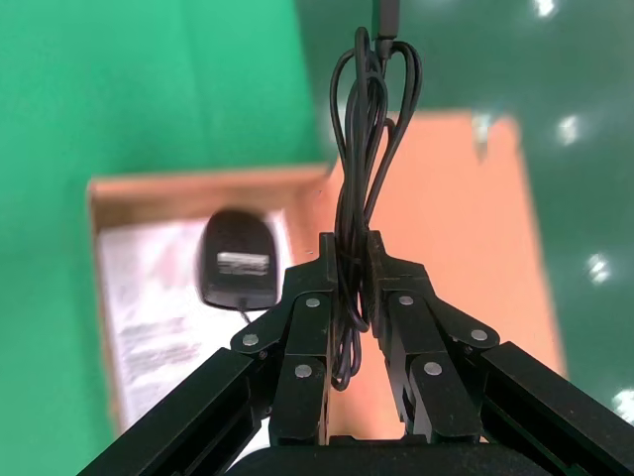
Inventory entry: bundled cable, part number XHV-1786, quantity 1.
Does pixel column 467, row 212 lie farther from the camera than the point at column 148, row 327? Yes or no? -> Yes.
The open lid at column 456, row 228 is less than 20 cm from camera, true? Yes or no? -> No.
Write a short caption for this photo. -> Gripper holding a bundled black cable
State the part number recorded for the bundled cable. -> The part number recorded is XHV-1786.
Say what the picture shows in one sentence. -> A black two-fingered gripper grasps a coiled black cable over an open brown box with a dark, rounded device inside, against a green background.
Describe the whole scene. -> A black gripper holds a bundled black cable above an open cardboard box. Inside the box, a dark rounded device with a pale label rests on a whitish printed surface. The surroundings are green, with bright reflections on the darker, shiny area at the right.
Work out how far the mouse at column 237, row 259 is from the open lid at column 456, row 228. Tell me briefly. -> That's roughly 20.3 cm.
